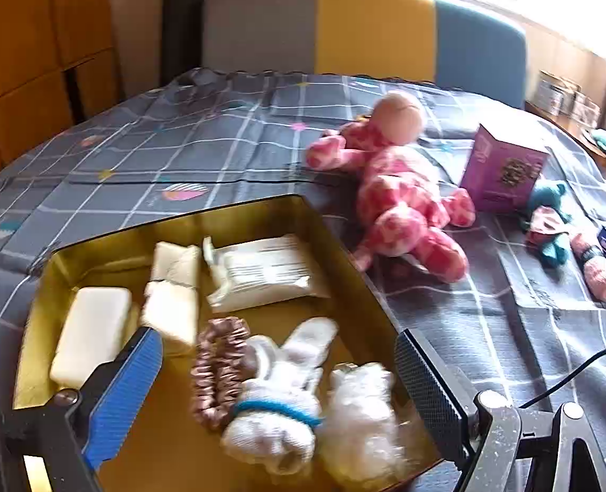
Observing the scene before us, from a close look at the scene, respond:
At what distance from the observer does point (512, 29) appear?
0.751m

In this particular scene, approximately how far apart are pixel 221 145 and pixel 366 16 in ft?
2.261

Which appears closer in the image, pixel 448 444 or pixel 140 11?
pixel 448 444

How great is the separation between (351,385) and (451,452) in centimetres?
12.9

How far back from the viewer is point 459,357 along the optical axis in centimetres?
24.6

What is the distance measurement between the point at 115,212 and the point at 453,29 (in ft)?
3.472

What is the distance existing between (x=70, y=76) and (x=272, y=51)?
730 mm

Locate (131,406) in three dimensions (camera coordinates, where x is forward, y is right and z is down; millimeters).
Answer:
(79, -50, 49)

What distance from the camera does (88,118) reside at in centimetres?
95.8

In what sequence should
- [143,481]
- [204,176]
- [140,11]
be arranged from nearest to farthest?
[143,481] → [204,176] → [140,11]

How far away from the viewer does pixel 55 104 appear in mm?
779

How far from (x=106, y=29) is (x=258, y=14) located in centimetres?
69.6

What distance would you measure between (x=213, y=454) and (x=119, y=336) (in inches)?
4.95

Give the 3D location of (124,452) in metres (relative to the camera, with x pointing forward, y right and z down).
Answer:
(0.175, -0.126, 0.152)

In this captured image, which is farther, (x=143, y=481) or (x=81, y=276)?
(x=81, y=276)

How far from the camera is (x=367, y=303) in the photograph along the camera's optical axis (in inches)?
9.52

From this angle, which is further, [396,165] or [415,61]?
[415,61]

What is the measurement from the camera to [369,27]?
815 millimetres

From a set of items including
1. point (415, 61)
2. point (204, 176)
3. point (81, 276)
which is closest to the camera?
point (81, 276)

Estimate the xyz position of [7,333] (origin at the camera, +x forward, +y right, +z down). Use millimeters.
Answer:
(230, -313, 98)

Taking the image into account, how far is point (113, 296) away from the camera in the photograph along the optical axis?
25.5cm

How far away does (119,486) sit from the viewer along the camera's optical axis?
0.502 feet

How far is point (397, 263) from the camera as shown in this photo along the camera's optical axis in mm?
333
